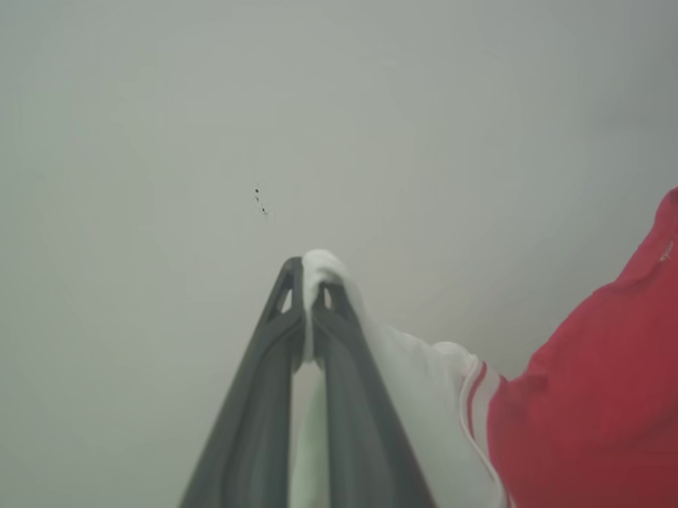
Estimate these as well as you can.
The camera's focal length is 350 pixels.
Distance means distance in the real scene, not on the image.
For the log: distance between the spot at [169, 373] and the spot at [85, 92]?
36.9 centimetres.
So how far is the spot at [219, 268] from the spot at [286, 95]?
25.4 centimetres.
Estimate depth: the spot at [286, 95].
46.9 centimetres.
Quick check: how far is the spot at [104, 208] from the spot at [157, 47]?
22.2 centimetres.
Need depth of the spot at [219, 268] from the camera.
43.1 centimetres.
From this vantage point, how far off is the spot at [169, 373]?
41.1 centimetres.
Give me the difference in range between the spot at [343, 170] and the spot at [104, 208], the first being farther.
10.4 centimetres.
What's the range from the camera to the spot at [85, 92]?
40.6 centimetres.
